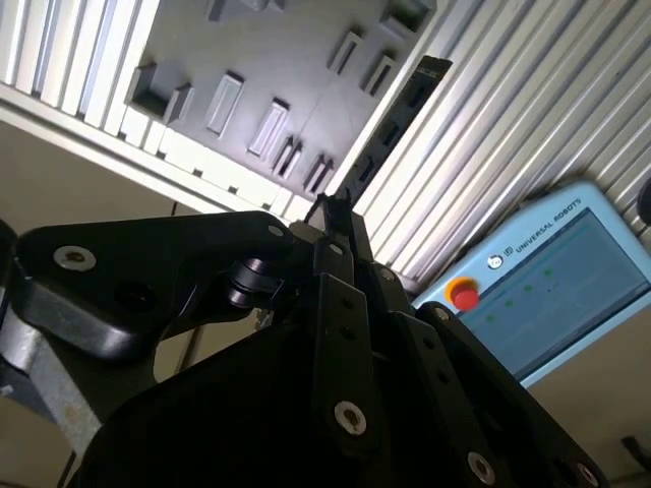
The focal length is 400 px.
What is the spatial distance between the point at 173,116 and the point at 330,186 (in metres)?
0.17

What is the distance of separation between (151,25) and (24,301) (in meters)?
0.36

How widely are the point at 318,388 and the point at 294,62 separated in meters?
0.35

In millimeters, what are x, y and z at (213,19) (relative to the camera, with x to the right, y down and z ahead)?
(-92, -184, 329)

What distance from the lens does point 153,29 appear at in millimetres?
346

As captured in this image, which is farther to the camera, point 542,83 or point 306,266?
point 542,83

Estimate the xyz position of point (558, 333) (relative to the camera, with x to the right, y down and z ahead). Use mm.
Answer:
(291, 113, 495)

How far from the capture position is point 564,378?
176.2cm

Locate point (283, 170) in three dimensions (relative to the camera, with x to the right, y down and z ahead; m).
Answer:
(-0.040, -0.072, 0.395)

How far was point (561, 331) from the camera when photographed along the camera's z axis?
0.49m

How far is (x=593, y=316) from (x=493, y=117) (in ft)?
0.92

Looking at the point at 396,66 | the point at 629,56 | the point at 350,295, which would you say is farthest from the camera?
the point at 629,56

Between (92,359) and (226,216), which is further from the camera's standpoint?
(226,216)

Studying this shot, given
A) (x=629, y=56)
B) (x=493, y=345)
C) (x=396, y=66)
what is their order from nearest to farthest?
(x=396, y=66) → (x=629, y=56) → (x=493, y=345)

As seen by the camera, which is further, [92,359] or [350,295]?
[350,295]

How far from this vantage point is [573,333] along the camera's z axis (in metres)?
0.50

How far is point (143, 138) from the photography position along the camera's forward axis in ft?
1.30

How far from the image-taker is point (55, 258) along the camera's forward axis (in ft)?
0.22

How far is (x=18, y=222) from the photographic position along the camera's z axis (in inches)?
17.16

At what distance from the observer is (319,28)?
1.146 ft

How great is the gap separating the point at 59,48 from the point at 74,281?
393 millimetres

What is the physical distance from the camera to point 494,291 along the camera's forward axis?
457 millimetres

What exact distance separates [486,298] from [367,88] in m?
0.27
